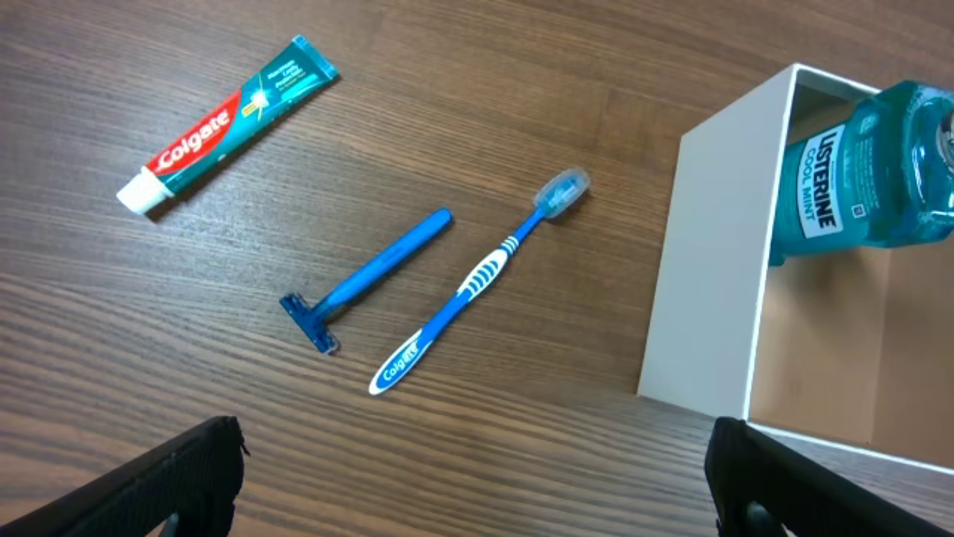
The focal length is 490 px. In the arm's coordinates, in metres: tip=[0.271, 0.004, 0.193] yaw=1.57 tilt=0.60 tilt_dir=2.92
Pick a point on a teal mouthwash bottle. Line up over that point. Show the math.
Teal mouthwash bottle: at (866, 184)
Where the gripper would land: (425, 368)
Error right in the image ≈ 0.183 m
Error up in the image ≈ 0.087 m
Image right, in the arm's axes = (cos(yaw), sin(yaw)) = (cos(1.57), sin(1.57)) = (0.001, 1.000)
Image up, in the arm's axes = (-sin(yaw), cos(yaw)) = (-1.000, 0.001)
Move = error right · image right + error up · image up = 0.183 · (0.001, 1.000) + 0.087 · (-1.000, 0.001) = (-0.087, 0.183) m
New position = tip + move = (0.271, 0.004) + (-0.087, 0.183) = (0.184, 0.187) m
Distance to move = √((-0.087)² + 0.183²) = 0.203 m
Lined up to begin with (within 0.02 m)? 0.203 ≥ 0.02, so no
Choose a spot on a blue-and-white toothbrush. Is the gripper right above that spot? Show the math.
Blue-and-white toothbrush: at (568, 185)
Where the gripper would land: (425, 368)
Error right in the image ≈ 0.086 m
Error up in the image ≈ 0.114 m
Image right, in the arm's axes = (cos(yaw), sin(yaw)) = (cos(1.57), sin(1.57)) = (0.001, 1.000)
Image up, in the arm's axes = (-sin(yaw), cos(yaw)) = (-1.000, 0.001)
Move = error right · image right + error up · image up = 0.086 · (0.001, 1.000) + 0.114 · (-1.000, 0.001) = (-0.114, 0.086) m
New position = tip + move = (0.271, 0.004) + (-0.114, 0.086) = (0.157, 0.090) m
Distance to move = √((-0.114)² + 0.086²) = 0.143 m
Lined up (within 0.02 m)? 0.143 ≥ 0.02, so no
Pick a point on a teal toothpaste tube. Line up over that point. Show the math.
Teal toothpaste tube: at (300, 72)
Where the gripper would land: (425, 368)
Error right in the image ≈ -0.082 m
Error up in the image ≈ 0.179 m
Image right, in the arm's axes = (cos(yaw), sin(yaw)) = (cos(1.57), sin(1.57)) = (0.001, 1.000)
Image up, in the arm's axes = (-sin(yaw), cos(yaw)) = (-1.000, 0.001)
Move = error right · image right + error up · image up = -0.082 · (0.001, 1.000) + 0.179 · (-1.000, 0.001) = (-0.179, -0.082) m
New position = tip + move = (0.271, 0.004) + (-0.179, -0.082) = (0.092, -0.078) m
Distance to move = √((-0.179)² + (-0.082)²) = 0.197 m
Lined up to begin with (within 0.02 m)? 0.197 ≥ 0.02, so no
